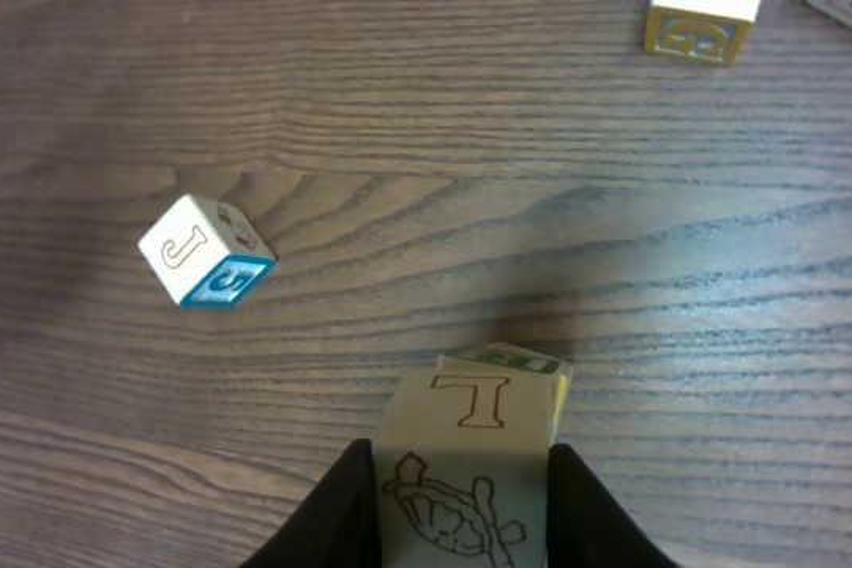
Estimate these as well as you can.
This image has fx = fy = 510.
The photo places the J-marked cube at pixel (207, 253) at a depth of one hundred eighty-four millimetres.
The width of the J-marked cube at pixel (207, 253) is forty-two millimetres.
